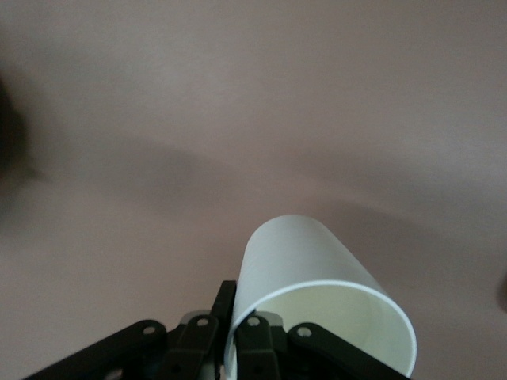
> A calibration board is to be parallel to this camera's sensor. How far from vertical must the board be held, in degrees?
76
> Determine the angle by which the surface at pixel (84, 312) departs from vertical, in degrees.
90
